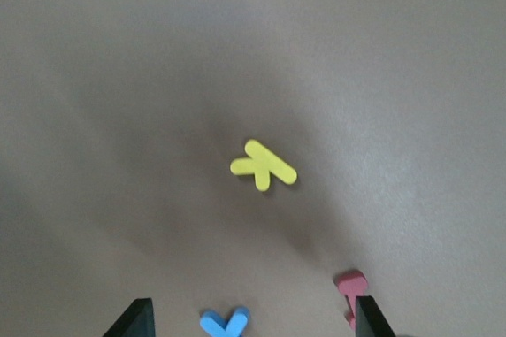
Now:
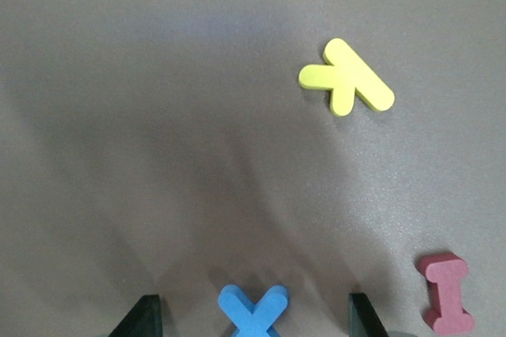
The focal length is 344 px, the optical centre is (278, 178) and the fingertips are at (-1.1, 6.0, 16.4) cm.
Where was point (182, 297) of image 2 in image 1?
[172, 323]
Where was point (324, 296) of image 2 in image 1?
[275, 311]
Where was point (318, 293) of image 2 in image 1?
[270, 309]
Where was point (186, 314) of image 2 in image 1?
[179, 335]
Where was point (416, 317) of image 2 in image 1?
[342, 321]
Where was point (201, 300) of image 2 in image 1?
[187, 324]
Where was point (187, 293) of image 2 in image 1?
[178, 320]
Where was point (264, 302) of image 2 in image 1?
[232, 320]
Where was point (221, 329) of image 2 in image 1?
out of view
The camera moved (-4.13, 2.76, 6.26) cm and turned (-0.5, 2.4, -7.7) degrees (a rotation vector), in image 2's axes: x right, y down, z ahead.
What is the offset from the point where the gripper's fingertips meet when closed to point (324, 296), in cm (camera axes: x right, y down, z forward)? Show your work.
Match in image 1: (275, 311)
Lens distortion: small
Without the rotation = (275, 311) rotated by (0.5, -2.4, 7.7) degrees = (243, 305)
Parallax in x = 243 - 324 = -81 px
Pixels from centre = 243 - 278 = -35 px
Depth = (focal length × move right - pixels from centre × move ahead) / parallax = (344 × (-4.13) - (-35) × 6.26) / (-81) = (-1420.72 - (-219.1)) / (-81) = -1201.62 / (-81) = 14.8 cm
Right of the camera = (x - centre x) × depth / focal length = (324 - 278) × 14.8 / 344 = 2.0 cm
Down from the camera = (y - centre y) × depth / focal length = (296 - 178) × 14.8 / 344 = 5.1 cm
Offset = (right, down, depth) - fingertips = (2.0, 5.1, 14.8) - (-1.1, 6.0, 16.4) = (3.1, -0.9, -1.6) cm
Would closing now pinch that exact spot? maybe
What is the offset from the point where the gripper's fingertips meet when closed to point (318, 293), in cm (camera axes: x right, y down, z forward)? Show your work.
Match in image 1: (270, 309)
Lens distortion: small
Without the rotation = (270, 309) rotated by (0.5, -2.4, 7.7) degrees = (238, 303)
Parallax in x = 238 - 318 = -80 px
Pixels from centre = 238 - 278 = -40 px
Depth = (focal length × move right - pixels from centre × move ahead) / parallax = (344 × (-4.13) - (-40) × 6.26) / (-80) = (-1420.72 - (-250.4)) / (-80) = -1170.32 / (-80) = 14.6 cm
Right of the camera = (x - centre x) × depth / focal length = (318 - 278) × 14.6 / 344 = 1.7 cm
Down from the camera = (y - centre y) × depth / focal length = (293 - 178) × 14.6 / 344 = 4.9 cm
Offset = (right, down, depth) - fingertips = (1.7, 4.9, 14.6) - (-1.1, 6.0, 16.4) = (2.8, -1.1, -1.8) cm
Would closing now pinch that exact spot? maybe
